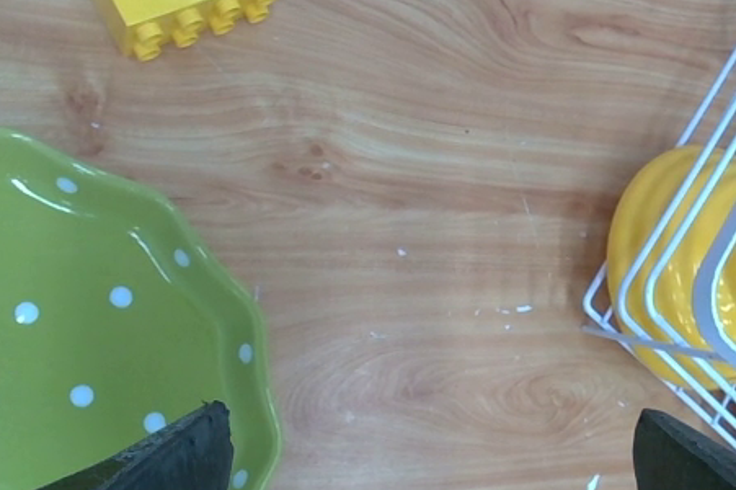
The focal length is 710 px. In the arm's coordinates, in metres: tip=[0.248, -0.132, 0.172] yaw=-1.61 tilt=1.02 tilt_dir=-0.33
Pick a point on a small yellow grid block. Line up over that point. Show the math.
Small yellow grid block: at (183, 0)
Going straight down, the gripper lands at: (269, 400)
Gap right in the image ≈ -0.044 m
Gap up in the image ≈ 0.144 m
Image right, in the arm's axes = (cos(yaw), sin(yaw)) = (cos(-1.61), sin(-1.61)) = (-0.039, -0.999)
Image up, in the arm's axes = (-sin(yaw), cos(yaw)) = (0.999, -0.039)
Move = gap right × image right + gap up × image up = -0.044 × (-0.039, -0.999) + 0.144 × (0.999, -0.039) = (0.146, 0.038) m
Target = tip + move = (0.248, -0.132) + (0.146, 0.038) = (0.394, -0.094) m
Distance to move = √(0.146² + 0.038²) = 0.151 m
Lined up before moving (within 0.02 m)? 0.151 ≥ 0.02, so no
